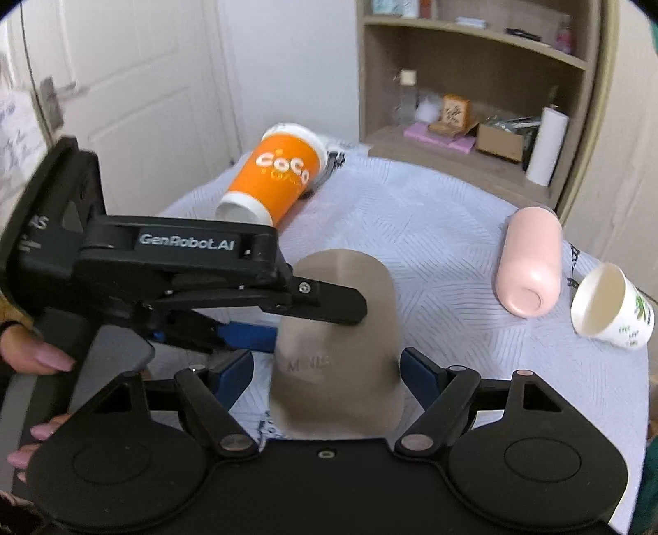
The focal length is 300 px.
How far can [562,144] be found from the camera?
18.10 inches

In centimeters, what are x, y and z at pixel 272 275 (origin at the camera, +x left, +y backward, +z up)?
(1.8, -10.1, 0.4)

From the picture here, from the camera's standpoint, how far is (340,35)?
0.83m

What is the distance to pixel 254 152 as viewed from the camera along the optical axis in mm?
322

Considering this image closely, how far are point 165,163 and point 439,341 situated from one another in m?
1.33

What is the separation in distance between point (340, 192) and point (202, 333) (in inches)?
9.70

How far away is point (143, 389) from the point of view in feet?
0.24

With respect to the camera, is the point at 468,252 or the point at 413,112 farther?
the point at 413,112

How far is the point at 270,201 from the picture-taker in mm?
291

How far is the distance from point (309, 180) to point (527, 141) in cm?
59.5

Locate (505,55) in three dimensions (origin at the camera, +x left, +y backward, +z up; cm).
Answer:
(-46.8, -52.5, 60.2)

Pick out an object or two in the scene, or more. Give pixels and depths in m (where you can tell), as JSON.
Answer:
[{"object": "orange paper cup", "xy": [271, 177], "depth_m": 0.294}, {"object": "grey-brown cup", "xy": [341, 358], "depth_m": 0.140}, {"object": "small white paper cup", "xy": [609, 309]}, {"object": "pink tumbler", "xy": [531, 263], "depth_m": 0.207}]

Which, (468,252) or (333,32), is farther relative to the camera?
(333,32)

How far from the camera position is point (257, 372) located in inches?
8.59

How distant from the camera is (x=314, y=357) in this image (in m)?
0.14

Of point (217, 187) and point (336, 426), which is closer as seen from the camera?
point (336, 426)

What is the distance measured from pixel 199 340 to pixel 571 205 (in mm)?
641

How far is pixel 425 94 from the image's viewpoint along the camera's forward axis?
0.72 meters
